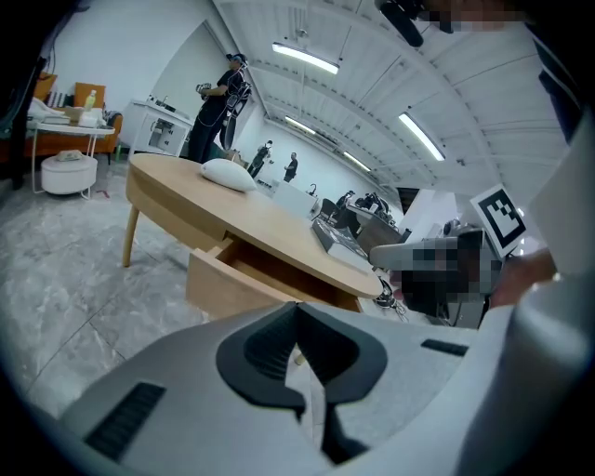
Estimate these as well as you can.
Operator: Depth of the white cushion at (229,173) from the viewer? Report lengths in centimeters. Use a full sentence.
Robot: The depth of the white cushion at (229,173) is 44.0 centimeters.
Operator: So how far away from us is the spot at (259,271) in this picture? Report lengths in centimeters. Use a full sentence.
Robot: The range from the camera to the spot at (259,271) is 33.7 centimeters.
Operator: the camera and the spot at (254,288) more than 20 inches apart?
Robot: nope
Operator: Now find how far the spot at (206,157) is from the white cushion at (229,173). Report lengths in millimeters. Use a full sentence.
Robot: In the real scene, the white cushion at (229,173) and the spot at (206,157) are separated by 1548 millimeters, point to point.
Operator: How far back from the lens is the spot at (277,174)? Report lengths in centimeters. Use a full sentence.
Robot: Measured from the camera, the spot at (277,174) is 526.8 centimeters away.
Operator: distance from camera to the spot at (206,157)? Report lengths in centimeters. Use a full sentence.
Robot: The range from the camera to the spot at (206,157) is 144.4 centimeters.
